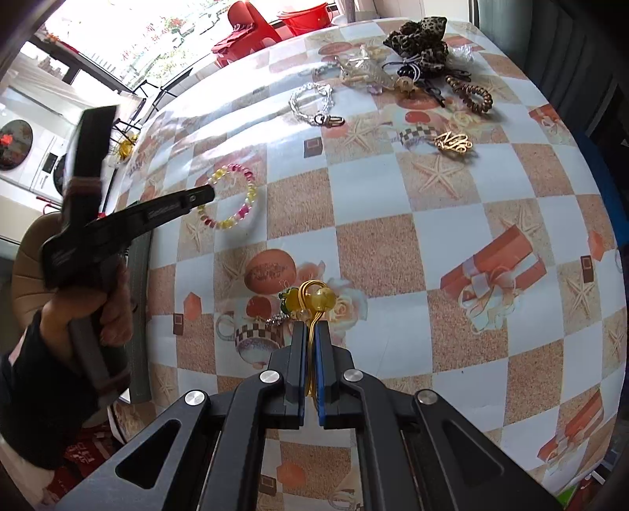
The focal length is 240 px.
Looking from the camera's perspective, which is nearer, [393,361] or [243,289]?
[393,361]

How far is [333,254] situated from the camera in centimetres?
20.0

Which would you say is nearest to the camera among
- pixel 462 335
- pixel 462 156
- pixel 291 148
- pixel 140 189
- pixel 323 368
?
pixel 323 368

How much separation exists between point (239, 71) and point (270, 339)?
17.48 inches

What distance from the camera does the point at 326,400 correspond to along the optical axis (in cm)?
6.6

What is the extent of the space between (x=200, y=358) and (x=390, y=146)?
29.0cm

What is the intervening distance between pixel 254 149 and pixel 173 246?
0.524 ft

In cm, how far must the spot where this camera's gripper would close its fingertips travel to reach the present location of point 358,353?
6.7

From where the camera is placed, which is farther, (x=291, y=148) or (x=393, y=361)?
(x=291, y=148)

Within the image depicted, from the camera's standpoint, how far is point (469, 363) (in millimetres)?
143

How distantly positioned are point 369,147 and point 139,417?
0.475 meters

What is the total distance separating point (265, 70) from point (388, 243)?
13.80 inches

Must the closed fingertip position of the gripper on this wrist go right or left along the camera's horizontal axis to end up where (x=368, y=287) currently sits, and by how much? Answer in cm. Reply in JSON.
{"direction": "right", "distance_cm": 4.6}

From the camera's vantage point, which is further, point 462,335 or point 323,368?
point 462,335

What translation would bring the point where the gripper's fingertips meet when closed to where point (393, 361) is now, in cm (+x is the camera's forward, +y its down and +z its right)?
(3.6, 3.4, 6.3)

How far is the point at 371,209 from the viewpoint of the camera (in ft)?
0.642

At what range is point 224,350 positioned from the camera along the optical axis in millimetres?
218

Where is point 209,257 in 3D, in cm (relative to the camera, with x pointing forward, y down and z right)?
(24.9, -1.2, -10.8)

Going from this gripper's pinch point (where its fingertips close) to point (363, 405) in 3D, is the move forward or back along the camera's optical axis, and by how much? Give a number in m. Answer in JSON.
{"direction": "back", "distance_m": 0.069}

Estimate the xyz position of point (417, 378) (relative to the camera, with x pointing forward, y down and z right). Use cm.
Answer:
(15.6, 8.4, 8.2)

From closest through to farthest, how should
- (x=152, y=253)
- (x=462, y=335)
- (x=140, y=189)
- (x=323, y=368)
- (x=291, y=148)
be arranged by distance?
(x=323, y=368), (x=462, y=335), (x=291, y=148), (x=152, y=253), (x=140, y=189)

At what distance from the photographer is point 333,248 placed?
201 mm

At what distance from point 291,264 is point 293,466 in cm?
19.2

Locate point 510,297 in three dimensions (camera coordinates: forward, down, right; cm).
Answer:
(14.0, 2.3, 16.0)

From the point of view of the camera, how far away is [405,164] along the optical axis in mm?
192

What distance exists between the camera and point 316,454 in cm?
16.7

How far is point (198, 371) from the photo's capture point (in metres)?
0.226
